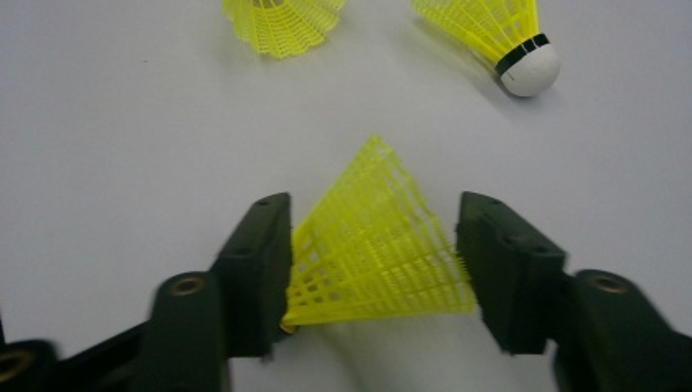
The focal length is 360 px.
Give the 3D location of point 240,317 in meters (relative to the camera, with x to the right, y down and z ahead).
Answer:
(-0.020, 0.023, 0.068)

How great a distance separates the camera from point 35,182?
15.4 cm

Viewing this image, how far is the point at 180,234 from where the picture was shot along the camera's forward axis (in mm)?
147

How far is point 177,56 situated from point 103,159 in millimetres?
68

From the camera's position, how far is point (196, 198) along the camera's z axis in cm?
15.4

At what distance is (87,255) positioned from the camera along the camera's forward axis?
0.463 ft

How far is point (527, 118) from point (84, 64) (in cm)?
23.3

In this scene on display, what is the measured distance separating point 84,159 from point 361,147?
0.13 meters

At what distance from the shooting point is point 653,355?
48mm

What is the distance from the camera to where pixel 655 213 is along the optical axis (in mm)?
163

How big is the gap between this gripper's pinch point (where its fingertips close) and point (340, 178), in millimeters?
44

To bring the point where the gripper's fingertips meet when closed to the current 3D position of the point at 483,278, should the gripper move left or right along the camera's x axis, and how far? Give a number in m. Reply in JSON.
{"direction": "right", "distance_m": 0.024}

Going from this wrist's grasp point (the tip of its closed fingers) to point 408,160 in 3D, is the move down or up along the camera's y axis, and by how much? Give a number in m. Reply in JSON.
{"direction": "up", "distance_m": 0.023}

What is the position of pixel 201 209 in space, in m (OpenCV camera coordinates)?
(-0.062, 0.006, 0.152)

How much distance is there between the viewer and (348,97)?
7.23 inches

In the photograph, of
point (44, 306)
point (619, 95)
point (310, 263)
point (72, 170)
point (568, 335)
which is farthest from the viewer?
point (619, 95)

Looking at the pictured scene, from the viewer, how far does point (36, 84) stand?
17.6cm

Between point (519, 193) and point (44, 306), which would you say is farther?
point (519, 193)

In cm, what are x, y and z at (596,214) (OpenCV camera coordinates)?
(11.5, 0.9, 16.1)

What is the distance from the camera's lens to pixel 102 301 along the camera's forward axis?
5.28 inches

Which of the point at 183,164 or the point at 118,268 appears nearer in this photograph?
the point at 118,268

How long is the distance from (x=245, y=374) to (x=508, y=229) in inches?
4.06

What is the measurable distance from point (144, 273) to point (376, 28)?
175 mm

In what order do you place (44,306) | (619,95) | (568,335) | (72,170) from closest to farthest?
(568,335), (44,306), (72,170), (619,95)

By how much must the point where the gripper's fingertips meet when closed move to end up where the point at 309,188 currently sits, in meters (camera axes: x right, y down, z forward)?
(-0.025, -0.010, 0.047)

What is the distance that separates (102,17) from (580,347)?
0.26 meters
